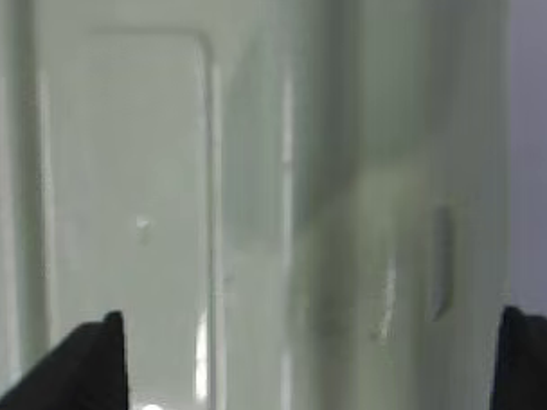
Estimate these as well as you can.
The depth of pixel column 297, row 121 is 13 cm.
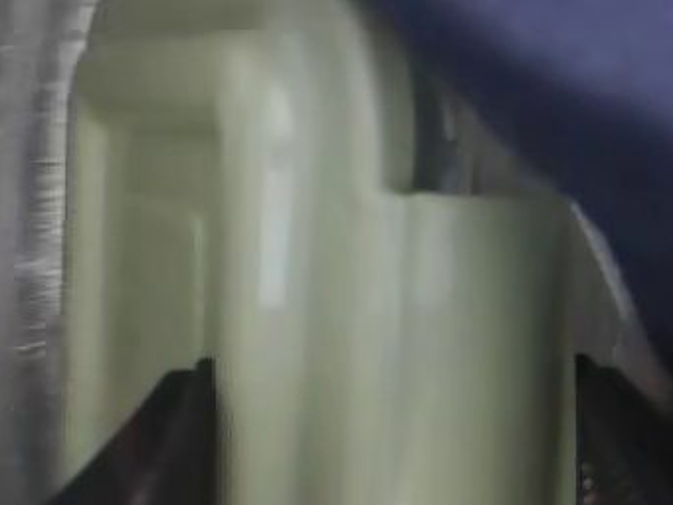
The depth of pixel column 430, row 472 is 9 cm.
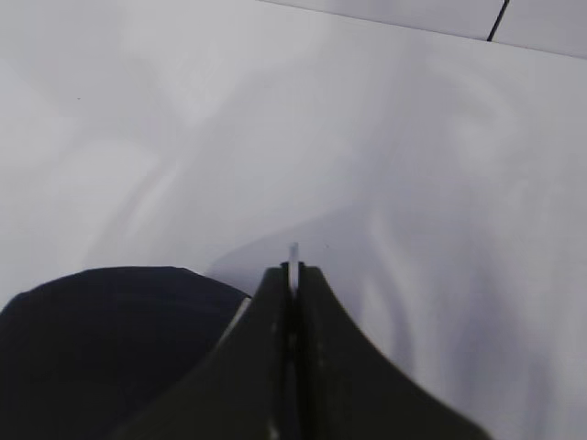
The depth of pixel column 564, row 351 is 30 cm.
